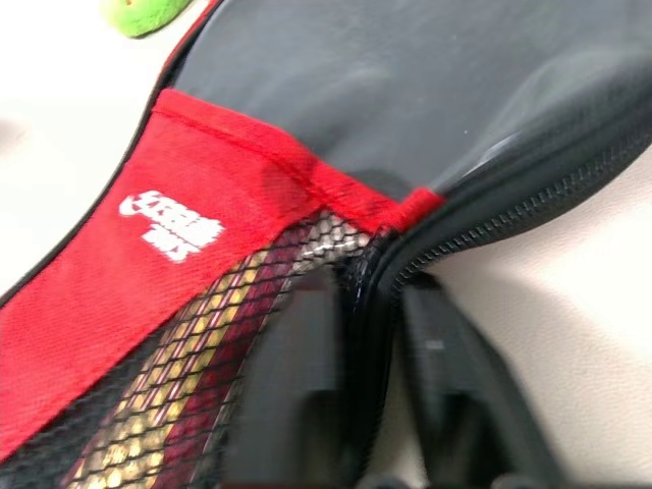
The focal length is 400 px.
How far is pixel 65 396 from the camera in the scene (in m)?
0.089

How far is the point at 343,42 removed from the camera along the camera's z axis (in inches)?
5.11

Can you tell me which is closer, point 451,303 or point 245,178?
point 451,303

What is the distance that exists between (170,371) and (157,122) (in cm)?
9.2

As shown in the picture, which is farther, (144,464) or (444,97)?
(444,97)

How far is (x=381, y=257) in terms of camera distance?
3.29 inches

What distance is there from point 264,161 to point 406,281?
55mm

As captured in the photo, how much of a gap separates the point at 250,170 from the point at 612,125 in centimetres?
8.3

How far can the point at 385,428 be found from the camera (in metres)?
0.084

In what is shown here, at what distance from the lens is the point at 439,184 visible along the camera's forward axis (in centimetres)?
8.8

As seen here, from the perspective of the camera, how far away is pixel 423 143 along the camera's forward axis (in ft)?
0.340

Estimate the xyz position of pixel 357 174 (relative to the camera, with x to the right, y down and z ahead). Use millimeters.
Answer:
(10, -18, 106)

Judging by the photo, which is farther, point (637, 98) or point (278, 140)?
point (278, 140)

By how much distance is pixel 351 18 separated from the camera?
134 mm

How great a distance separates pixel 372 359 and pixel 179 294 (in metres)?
0.047

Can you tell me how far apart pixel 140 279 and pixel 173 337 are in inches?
1.08

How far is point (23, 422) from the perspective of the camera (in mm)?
92

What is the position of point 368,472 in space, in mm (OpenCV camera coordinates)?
(10, 46, 81)

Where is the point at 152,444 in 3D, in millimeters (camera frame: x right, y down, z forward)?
(-34, 41, 81)

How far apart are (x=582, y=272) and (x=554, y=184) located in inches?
1.07

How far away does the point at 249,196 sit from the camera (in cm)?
10.5
